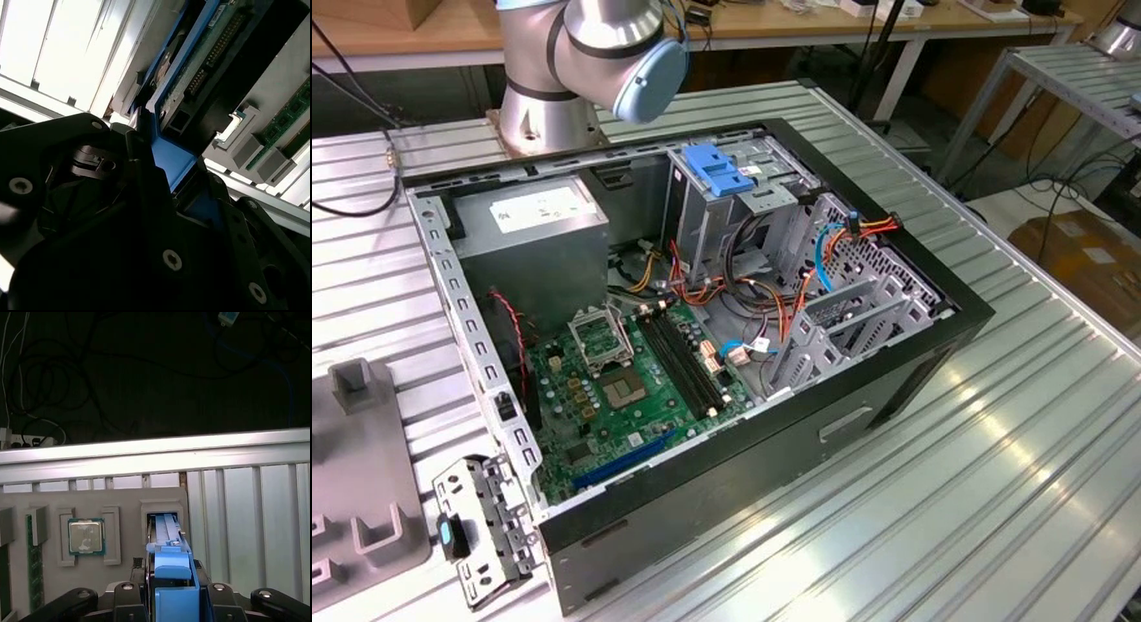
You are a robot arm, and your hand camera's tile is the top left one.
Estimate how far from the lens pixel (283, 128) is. 257 millimetres
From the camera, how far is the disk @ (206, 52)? 115 millimetres
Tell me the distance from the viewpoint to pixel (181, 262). 66 millimetres
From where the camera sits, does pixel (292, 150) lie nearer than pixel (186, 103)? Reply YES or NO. NO
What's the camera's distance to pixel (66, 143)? 90 millimetres
